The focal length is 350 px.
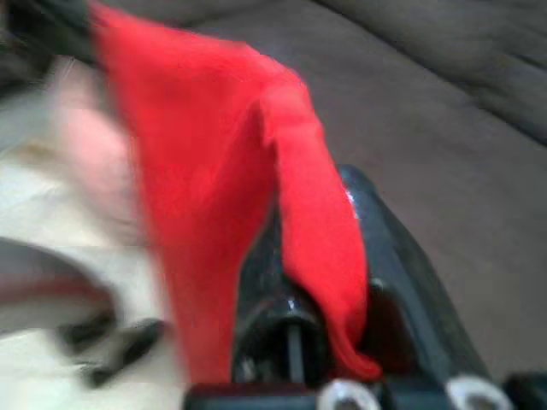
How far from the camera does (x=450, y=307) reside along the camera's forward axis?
0.070m

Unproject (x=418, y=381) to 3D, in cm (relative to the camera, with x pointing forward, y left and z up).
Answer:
(5.7, -2.4, -3.1)

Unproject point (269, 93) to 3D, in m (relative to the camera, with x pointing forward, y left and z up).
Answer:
(0.083, 0.001, 0.026)

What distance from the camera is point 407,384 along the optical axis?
5.7 cm

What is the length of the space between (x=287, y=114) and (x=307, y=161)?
0.015 m

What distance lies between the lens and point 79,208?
852 millimetres

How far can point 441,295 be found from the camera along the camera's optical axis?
0.223 feet

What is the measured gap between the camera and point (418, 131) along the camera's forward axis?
0.547 metres

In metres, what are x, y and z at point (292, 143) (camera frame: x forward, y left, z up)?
(0.070, -0.004, 0.011)

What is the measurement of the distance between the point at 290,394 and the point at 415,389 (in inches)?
0.84

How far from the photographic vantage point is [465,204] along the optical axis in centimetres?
46.5

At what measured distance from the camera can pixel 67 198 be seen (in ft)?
2.819

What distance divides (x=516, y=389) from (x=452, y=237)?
42.3 centimetres

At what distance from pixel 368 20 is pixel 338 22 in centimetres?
7.2

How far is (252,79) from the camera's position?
0.330 ft

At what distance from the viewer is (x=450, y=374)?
0.061 meters
